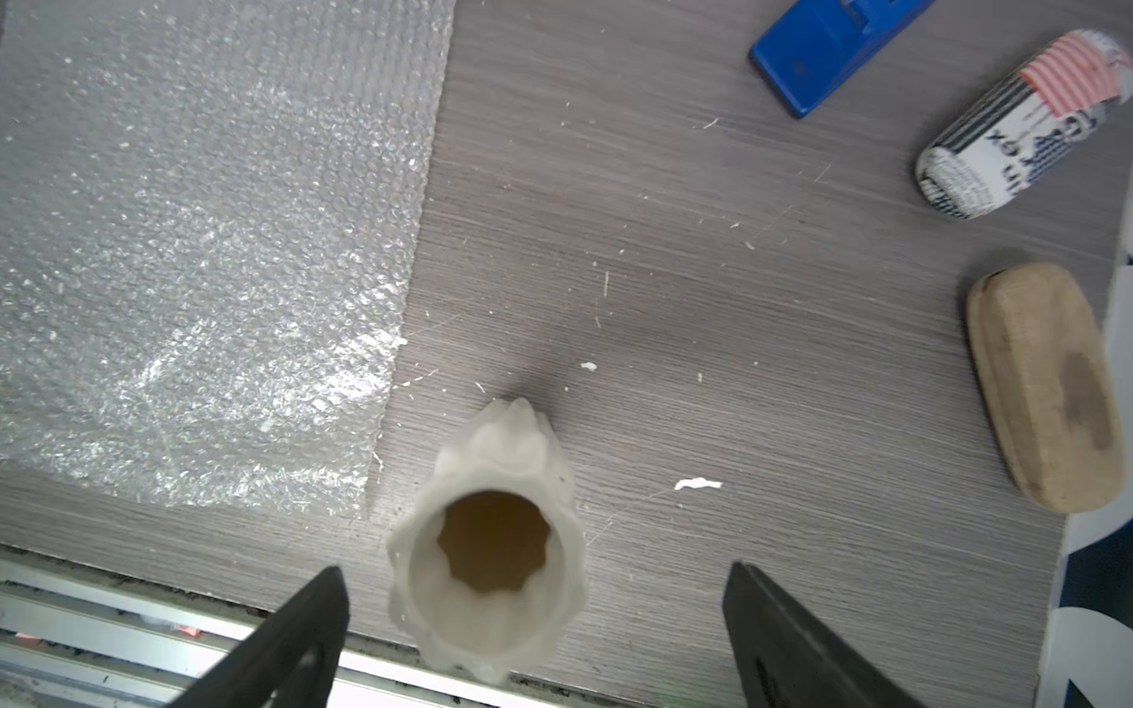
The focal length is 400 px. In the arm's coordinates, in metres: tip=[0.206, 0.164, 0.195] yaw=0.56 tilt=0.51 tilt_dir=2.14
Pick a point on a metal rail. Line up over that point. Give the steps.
Metal rail: at (92, 612)
Going straight down, the gripper lands at: (552, 448)
Gap right in the picture ~ -0.314 m
Gap up in the picture ~ -0.105 m
Picture right, in the arm's axes = (cos(yaw), sin(yaw)) = (cos(0.56), sin(0.56)) = (0.847, 0.531)
Picture up, in the arm's axes = (-sin(yaw), cos(yaw)) = (-0.531, 0.847)
Move = gap right * picture right + gap up * picture up = -0.314 * (0.847, 0.531) + (-0.105) * (-0.531, 0.847) = (-0.210, -0.256) m
New position = tip + move = (0.206, 0.164) + (-0.210, -0.256) = (-0.004, -0.092) m
Length of the move = sqrt((-0.210)**2 + (-0.256)**2) = 0.331 m
Lined up before moving (within 0.02 m)? 0.331 >= 0.02, so no
